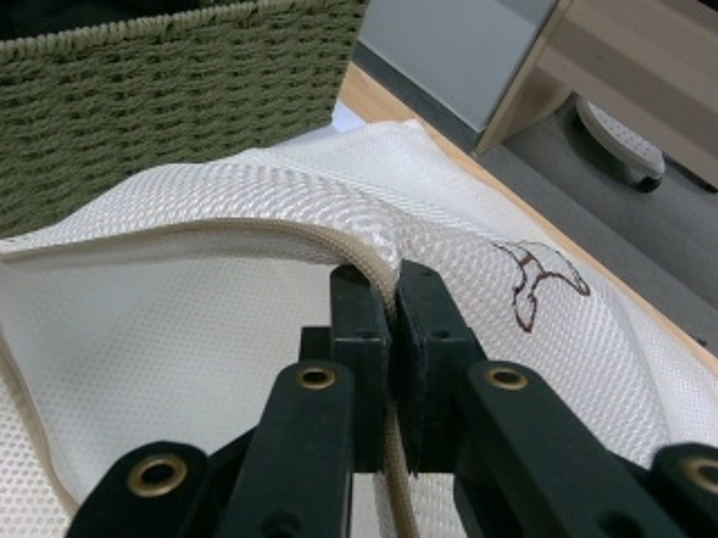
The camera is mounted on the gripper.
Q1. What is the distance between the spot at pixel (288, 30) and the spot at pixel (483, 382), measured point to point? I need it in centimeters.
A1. 30.7 centimeters or so.

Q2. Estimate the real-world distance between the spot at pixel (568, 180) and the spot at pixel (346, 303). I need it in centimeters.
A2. Straight line: 170.2 centimeters.

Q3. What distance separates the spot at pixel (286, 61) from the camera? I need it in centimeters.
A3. The camera is 33.6 centimeters from the spot at pixel (286, 61).

